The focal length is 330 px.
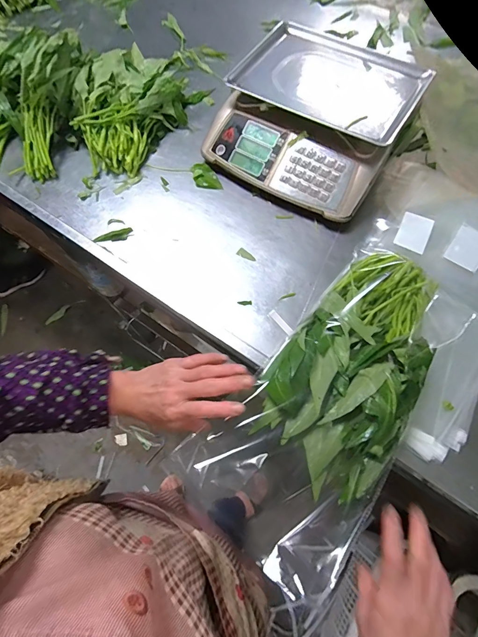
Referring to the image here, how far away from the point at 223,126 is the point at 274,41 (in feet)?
0.698

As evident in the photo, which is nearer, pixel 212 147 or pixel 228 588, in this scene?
pixel 228 588

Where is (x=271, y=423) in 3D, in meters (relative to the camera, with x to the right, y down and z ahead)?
(0.043, 0.141, 0.438)

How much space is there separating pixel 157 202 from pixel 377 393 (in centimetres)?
52.9

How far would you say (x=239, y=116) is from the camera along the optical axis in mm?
648

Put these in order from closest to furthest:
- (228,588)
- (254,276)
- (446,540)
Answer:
(228,588), (254,276), (446,540)

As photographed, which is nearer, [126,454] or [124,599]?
[124,599]

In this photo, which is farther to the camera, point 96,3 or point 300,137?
point 96,3

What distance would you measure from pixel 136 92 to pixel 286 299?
0.569 metres

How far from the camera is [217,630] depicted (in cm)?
38.4

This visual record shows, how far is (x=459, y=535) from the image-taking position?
0.726 meters

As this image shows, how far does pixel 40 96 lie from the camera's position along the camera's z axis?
2.148 feet

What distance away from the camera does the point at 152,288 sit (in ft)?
1.983

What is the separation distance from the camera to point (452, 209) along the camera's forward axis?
2.075ft

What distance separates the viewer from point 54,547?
22.6 centimetres

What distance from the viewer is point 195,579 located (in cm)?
37.0

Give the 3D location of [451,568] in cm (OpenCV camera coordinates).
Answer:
(45.8, 54.0, 70.6)

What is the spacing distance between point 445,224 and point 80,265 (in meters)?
0.779

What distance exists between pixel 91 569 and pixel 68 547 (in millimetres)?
26

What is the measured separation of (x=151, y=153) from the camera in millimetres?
700

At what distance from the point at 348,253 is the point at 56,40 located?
726 millimetres

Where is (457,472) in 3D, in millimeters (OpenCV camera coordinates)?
(314, 221, 470)

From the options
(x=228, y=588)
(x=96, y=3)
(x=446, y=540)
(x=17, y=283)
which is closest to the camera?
(x=228, y=588)
